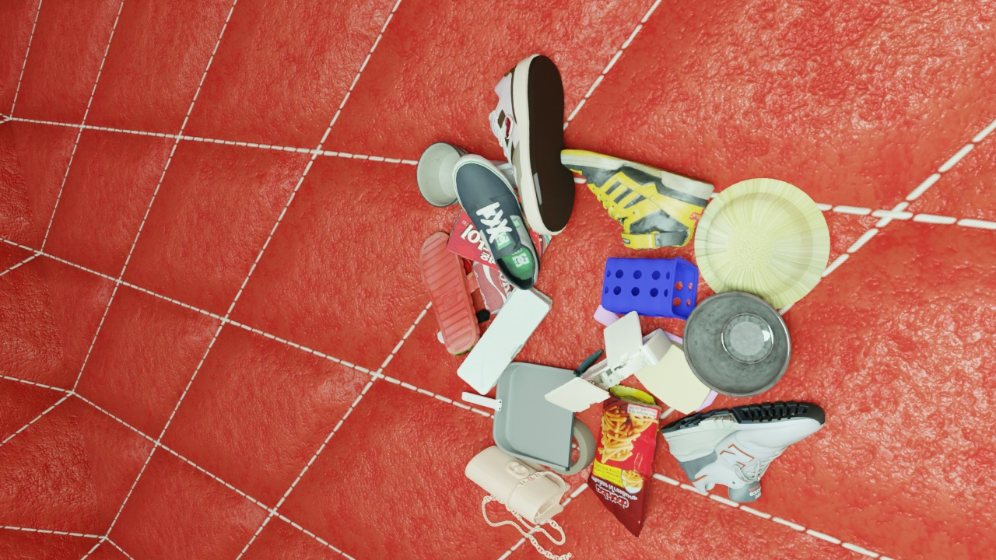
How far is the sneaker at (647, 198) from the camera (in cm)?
106.7
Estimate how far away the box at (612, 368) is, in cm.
100.5
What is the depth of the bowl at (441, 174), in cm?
128.7
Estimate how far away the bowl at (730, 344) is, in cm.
99.2
